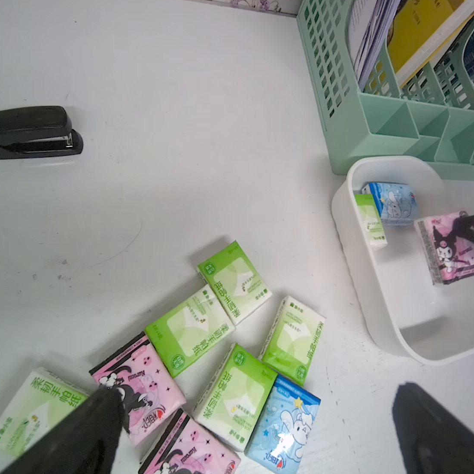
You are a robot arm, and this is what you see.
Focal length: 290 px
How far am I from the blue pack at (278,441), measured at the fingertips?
about 224 millimeters
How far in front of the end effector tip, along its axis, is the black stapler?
about 242 millimeters
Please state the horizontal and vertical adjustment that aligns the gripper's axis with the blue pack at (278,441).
right 18 millimeters, down 200 millimeters
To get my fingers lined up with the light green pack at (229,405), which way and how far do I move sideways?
left 29 millimeters
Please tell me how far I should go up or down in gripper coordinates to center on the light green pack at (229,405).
down 169 millimeters
